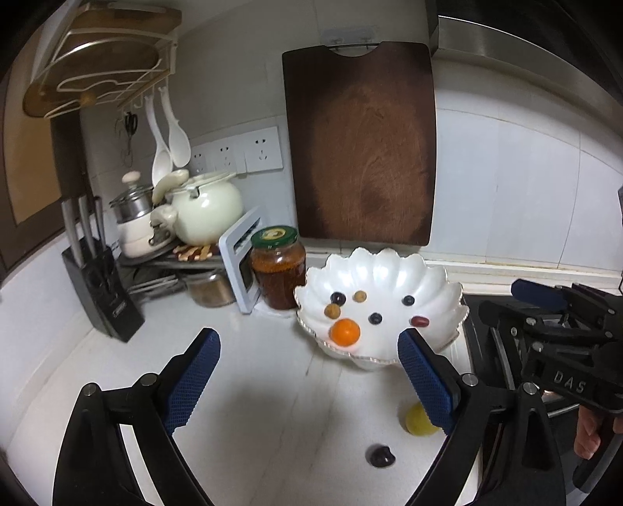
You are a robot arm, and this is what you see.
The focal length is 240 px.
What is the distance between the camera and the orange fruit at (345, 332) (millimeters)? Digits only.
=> 338
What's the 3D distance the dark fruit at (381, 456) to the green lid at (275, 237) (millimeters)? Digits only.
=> 356
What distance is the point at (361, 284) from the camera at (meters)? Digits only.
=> 0.469
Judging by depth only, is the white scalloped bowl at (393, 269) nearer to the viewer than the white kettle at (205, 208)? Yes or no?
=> No
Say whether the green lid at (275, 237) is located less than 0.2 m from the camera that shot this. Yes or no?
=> No
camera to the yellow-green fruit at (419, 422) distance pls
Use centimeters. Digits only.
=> 20.6
